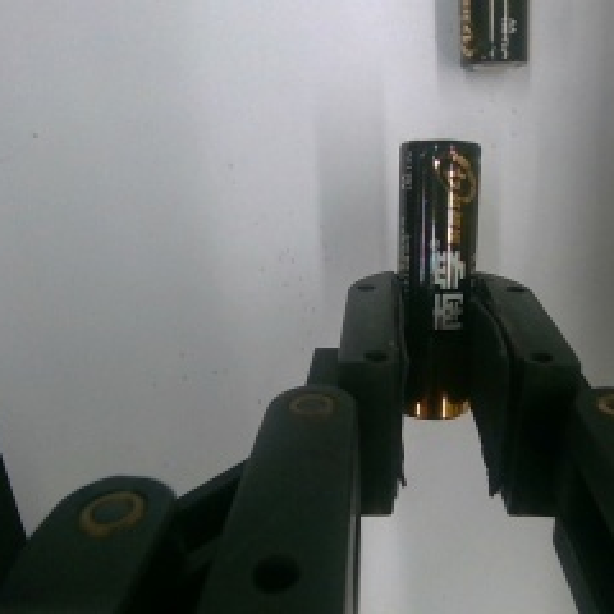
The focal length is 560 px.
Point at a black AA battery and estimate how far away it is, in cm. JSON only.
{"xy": [487, 44], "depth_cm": 11.0}
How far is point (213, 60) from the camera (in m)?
0.121
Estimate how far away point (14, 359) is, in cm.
13.8
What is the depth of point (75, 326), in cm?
13.6
